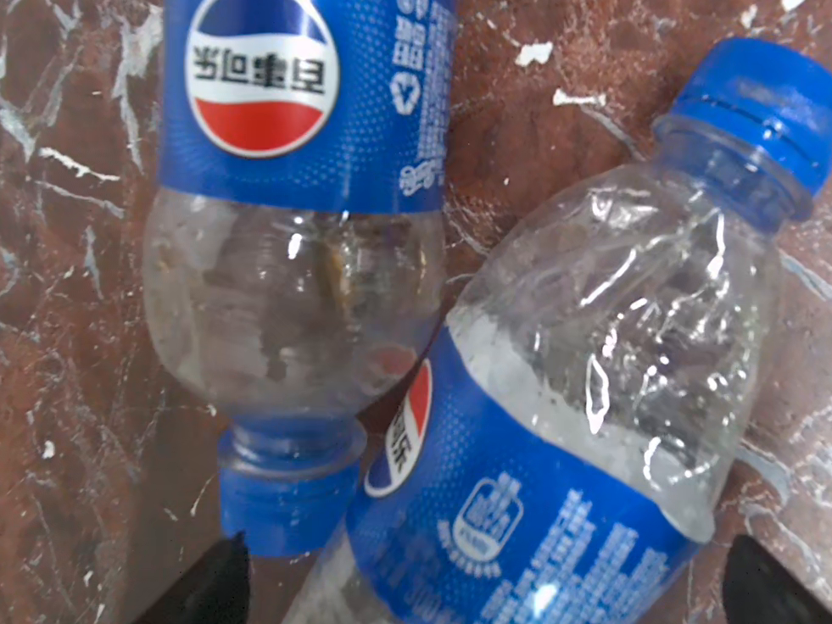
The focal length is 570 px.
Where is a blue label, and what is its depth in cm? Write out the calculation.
Location: (310, 31)
Endpoints: (165, 57), (449, 80)
Size in the image = √((449 − 165)² + (80 − 57)²) = 285 px
Real size ≈ 5.0 cm
Distance = focal length × real size ÷ size in the image = 570 × 5.0 ÷ 285 = 10.0 cm
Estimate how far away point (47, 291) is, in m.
0.192
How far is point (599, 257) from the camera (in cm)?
9.7
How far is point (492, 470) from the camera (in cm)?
9.7
